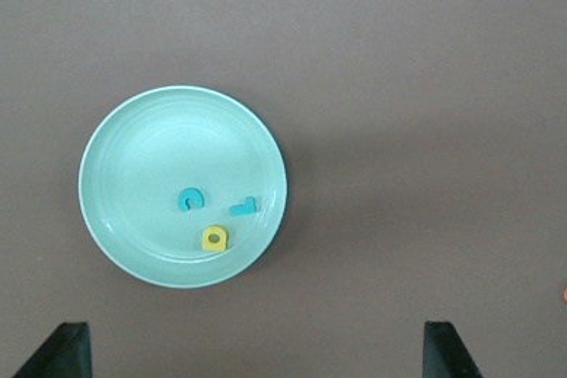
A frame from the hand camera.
Q1. Left of the end effector or right of it, where's the green plate located at 181,164?
A1. left

Q2. From the tips of the fingers, how far forward along the approach axis is the green plate located at 181,164? (Unit: millimeters)
A2. about 395 millimeters

